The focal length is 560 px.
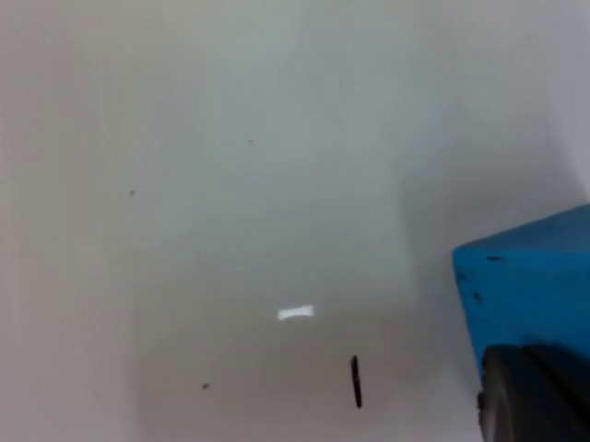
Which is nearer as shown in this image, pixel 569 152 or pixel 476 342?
pixel 476 342

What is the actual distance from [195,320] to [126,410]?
2.3 cm

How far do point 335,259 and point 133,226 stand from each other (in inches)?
1.90

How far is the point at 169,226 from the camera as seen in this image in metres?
0.126

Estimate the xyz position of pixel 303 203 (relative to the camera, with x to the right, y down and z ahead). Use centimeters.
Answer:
(0.1, -0.7, 13.7)

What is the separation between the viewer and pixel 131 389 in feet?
0.401

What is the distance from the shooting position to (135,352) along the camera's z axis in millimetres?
123

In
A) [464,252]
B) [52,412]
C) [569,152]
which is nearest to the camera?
[52,412]

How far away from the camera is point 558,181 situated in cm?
16.4

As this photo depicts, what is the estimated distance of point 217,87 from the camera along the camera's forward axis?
13.2 centimetres

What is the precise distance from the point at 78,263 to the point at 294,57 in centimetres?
6.9

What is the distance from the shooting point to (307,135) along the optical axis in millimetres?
139

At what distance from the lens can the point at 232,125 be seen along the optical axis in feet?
0.434

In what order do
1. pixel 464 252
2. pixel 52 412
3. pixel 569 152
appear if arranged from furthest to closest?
pixel 569 152 > pixel 464 252 > pixel 52 412

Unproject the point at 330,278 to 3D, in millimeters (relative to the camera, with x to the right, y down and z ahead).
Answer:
(8, 12, 139)

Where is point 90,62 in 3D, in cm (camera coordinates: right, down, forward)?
(-4.5, -3.6, 12.3)

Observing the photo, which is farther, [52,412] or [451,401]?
[451,401]

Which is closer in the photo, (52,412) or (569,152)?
(52,412)

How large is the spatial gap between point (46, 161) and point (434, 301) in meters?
0.098

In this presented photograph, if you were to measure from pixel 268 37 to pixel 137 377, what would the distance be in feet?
0.275

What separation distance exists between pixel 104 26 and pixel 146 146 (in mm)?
27

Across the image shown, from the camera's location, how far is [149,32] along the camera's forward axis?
5.00 inches

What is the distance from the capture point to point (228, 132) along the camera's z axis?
0.433 ft
